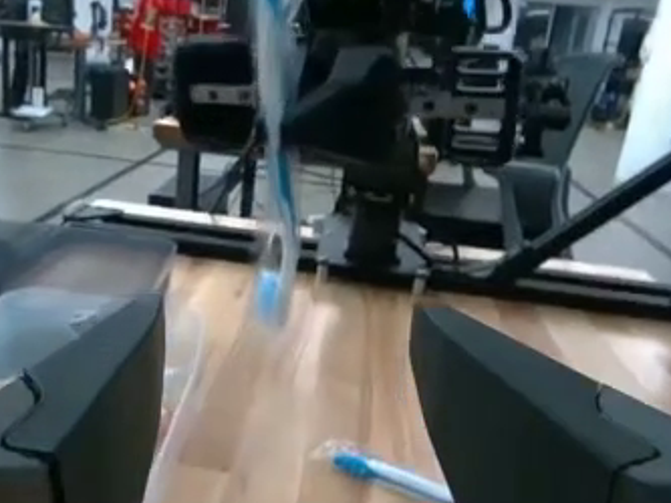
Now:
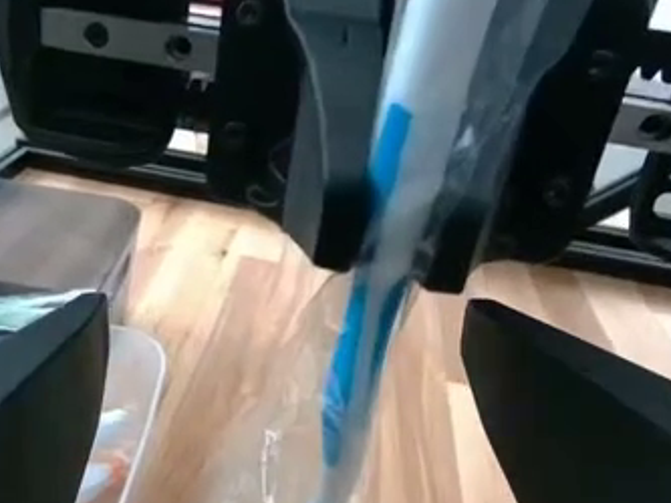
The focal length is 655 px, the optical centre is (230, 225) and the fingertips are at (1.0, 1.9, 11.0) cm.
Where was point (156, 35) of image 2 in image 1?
[235, 92]
